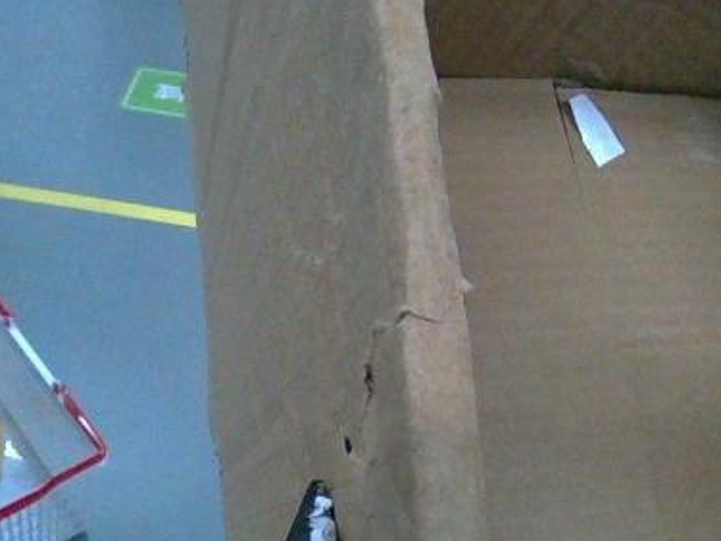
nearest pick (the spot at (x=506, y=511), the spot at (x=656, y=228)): spot at (x=506, y=511)
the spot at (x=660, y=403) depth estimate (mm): 293
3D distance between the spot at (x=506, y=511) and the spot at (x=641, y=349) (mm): 86
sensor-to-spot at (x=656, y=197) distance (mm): 333
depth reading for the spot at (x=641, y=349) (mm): 301
